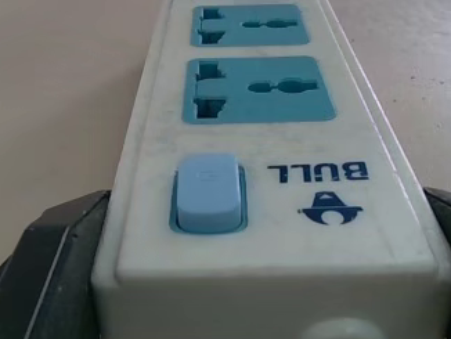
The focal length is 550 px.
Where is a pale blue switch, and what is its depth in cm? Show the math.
Position in the image: (206, 186)
Edges: (176, 193), (241, 193)
Size in the image = 241 - 176 = 65 px
True size ≈ 1.1 cm
Distance from the camera = focal length · true size / size in the image = 550 · 1.1 / 65 = 9.3 cm
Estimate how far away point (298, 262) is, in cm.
7.9
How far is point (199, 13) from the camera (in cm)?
17.3
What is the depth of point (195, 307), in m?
0.08
